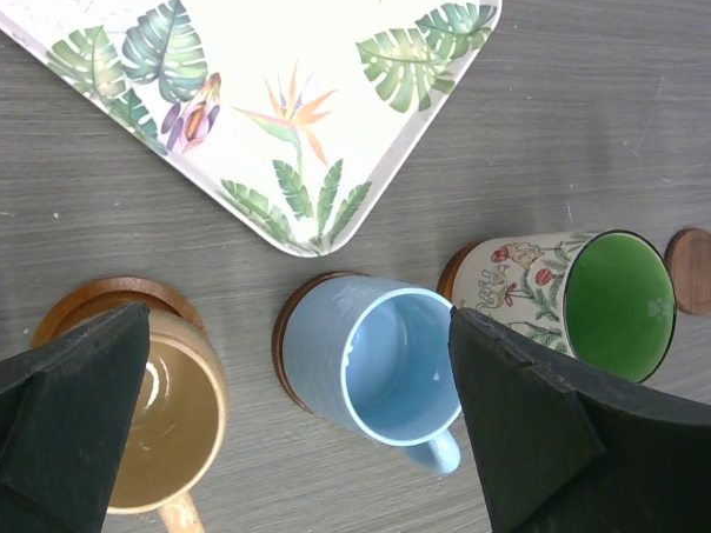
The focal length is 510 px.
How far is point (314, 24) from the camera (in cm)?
37.5
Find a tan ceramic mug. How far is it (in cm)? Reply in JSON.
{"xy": [179, 415], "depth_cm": 27.9}
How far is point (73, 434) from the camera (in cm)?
10.1
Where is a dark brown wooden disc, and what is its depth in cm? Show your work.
Pixel: (696, 253)
Endpoints: (686, 230), (710, 311)
Size in the image = sqrt((710 - 686)^2 + (311 - 230)^2) = 84 px
Actual size ≈ 9.1 cm
Distance = focal length * actual size / size in the image = 510 * 9.1 / 84 = 55.2 cm
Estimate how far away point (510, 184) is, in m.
0.444
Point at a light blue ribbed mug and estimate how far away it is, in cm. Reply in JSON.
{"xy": [404, 406], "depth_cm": 33.9}
